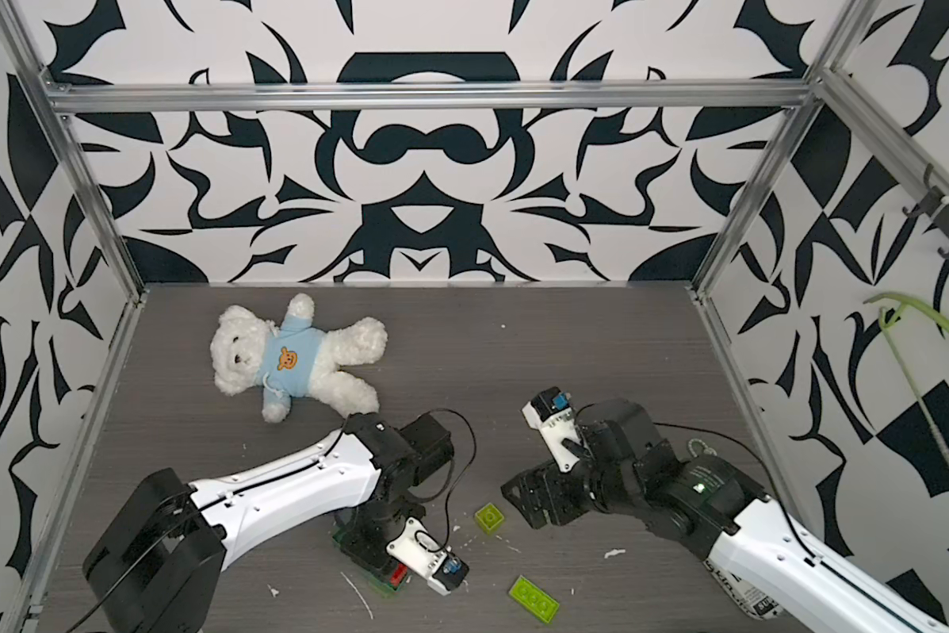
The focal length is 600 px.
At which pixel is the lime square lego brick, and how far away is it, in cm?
(489, 517), 90.2 cm
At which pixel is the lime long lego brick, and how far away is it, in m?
(530, 596), 0.842 m
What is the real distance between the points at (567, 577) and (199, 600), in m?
0.59
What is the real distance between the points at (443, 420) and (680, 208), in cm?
74.3
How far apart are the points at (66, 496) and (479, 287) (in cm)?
85.5
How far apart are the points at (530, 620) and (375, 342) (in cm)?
47.1
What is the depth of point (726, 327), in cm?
122.1
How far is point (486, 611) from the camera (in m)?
0.83
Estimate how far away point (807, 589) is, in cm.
46.7
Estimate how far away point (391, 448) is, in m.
0.60
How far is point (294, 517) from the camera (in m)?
0.52
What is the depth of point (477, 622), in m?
0.83
